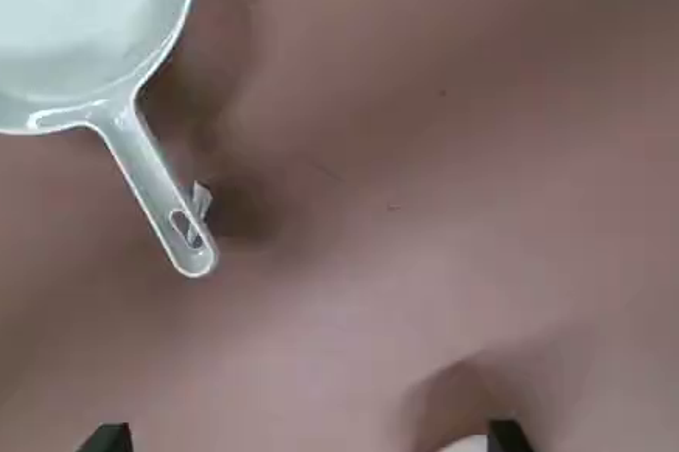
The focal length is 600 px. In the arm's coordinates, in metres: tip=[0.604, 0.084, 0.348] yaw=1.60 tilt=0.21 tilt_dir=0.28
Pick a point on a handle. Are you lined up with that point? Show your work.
Handle: pixel (176, 212)
Where the gripper would land: (316, 146)
Gap right in the image ≈ -0.099 m
Gap up in the image ≈ -0.031 m
Image right, in the arm's axes = (cos(yaw), sin(yaw)) = (cos(1.60), sin(1.60)) = (-0.029, 1.000)
Image up, in the arm's axes = (-sin(yaw), cos(yaw)) = (-1.000, -0.029)
Move = gap right × image right + gap up × image up = -0.099 × (-0.029, 1.000) + (-0.031) × (-1.000, -0.029) = (0.034, -0.098) m
New position = tip + move = (0.604, 0.084) + (0.034, -0.098) = (0.638, -0.014) m
Length of the move = √(0.034² + (-0.098)²) = 0.104 m
Lined up (within 0.02 m)? 0.104 ≥ 0.02, so no
